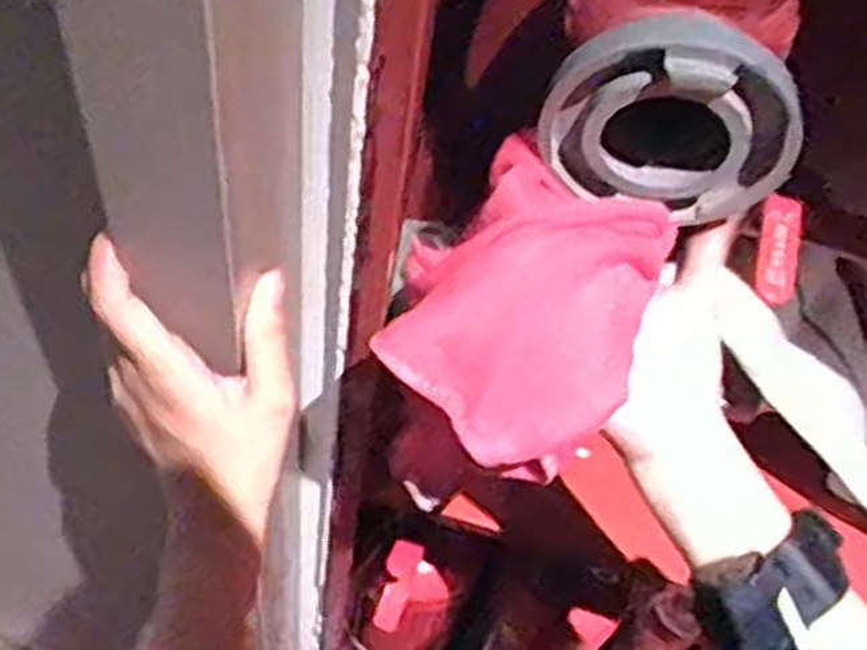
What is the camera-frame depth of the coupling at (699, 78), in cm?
41.2
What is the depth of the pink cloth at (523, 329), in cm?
43.5
